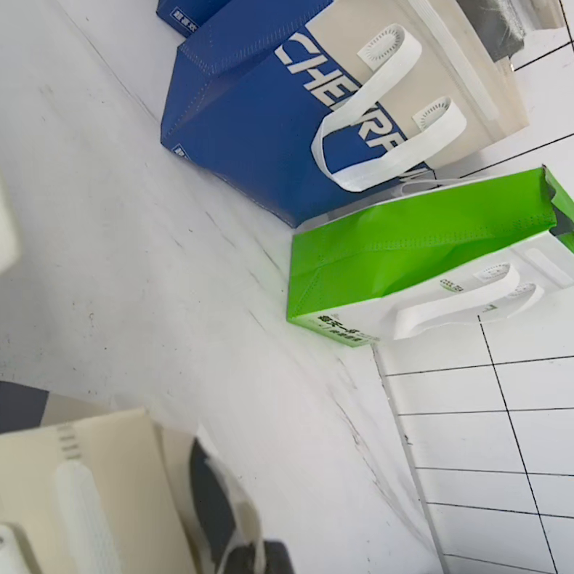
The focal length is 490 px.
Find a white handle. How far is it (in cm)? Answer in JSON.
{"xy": [463, 305], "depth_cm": 42.2}
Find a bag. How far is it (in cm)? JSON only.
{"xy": [454, 253], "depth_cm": 41.4}
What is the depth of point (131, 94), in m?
0.458
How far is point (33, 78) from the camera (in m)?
0.395
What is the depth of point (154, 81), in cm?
48.0
